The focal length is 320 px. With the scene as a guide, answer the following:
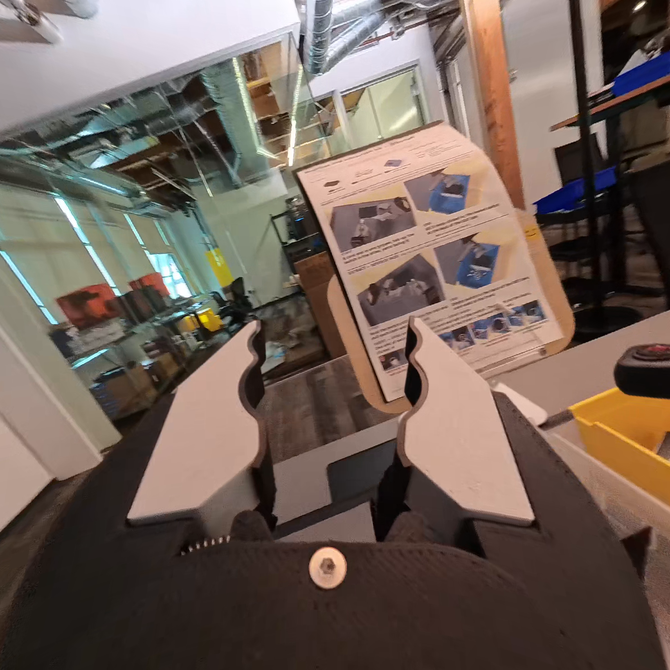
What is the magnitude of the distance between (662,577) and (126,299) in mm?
4633

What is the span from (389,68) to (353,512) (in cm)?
444.0

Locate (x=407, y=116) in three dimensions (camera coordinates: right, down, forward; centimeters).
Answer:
(91.5, -270.7, 404.6)

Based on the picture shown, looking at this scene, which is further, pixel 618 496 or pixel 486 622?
pixel 618 496

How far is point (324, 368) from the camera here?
2920 millimetres

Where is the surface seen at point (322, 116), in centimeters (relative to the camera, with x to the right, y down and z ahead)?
(-14.5, -258.6, 387.7)

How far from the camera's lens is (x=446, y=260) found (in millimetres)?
477

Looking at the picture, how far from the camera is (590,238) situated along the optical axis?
1790mm

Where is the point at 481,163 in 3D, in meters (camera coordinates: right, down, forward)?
(0.228, -0.263, 0.499)

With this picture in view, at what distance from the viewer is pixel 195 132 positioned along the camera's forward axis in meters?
4.711

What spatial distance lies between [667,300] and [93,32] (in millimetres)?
3264

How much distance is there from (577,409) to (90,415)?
3677mm

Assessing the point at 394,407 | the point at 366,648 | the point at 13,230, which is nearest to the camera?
the point at 366,648

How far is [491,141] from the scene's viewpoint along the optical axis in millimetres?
2666

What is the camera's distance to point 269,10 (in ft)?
7.232

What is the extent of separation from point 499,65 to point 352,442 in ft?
10.429

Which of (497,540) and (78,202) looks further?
(78,202)

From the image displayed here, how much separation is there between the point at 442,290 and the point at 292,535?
0.441 metres

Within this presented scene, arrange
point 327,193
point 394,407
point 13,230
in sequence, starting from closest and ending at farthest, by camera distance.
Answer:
point 394,407
point 327,193
point 13,230

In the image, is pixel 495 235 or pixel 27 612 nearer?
pixel 27 612

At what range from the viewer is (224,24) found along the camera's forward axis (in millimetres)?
2185

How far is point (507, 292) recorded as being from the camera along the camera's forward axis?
1.565 ft

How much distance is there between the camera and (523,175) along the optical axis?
4518 millimetres
